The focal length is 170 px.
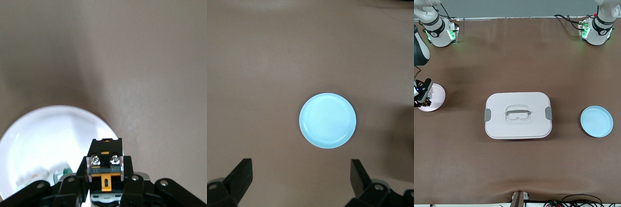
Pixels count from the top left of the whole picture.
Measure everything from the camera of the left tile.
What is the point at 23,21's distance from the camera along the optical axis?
24.2 cm

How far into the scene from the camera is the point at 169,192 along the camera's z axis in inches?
3.76

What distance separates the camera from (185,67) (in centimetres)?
25.1

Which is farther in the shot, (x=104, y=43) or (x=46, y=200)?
(x=104, y=43)

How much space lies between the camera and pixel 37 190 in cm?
10.7

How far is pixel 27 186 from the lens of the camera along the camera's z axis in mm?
113

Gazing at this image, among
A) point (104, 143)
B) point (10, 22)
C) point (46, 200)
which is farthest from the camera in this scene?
point (10, 22)

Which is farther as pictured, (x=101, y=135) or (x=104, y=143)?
(x=101, y=135)

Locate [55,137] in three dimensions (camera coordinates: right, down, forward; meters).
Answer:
(-0.069, 0.049, 0.248)

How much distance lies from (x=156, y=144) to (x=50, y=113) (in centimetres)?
16.9

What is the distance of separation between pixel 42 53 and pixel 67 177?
0.187m

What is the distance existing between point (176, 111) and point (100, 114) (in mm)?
121

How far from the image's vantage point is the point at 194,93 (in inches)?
10.06

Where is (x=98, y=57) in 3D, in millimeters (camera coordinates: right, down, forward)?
(-6, -68, 248)

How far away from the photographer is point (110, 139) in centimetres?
16.0

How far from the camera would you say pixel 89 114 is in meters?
0.240
